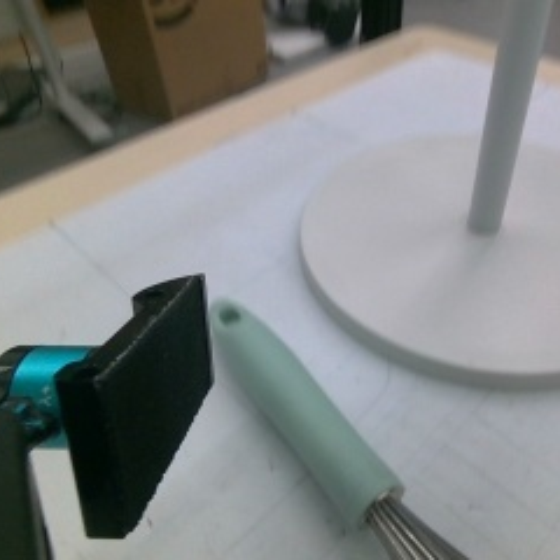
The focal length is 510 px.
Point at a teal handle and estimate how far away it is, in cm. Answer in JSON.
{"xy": [355, 477], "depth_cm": 16.9}
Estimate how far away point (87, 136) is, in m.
1.533
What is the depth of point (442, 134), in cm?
39.1
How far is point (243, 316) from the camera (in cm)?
23.1
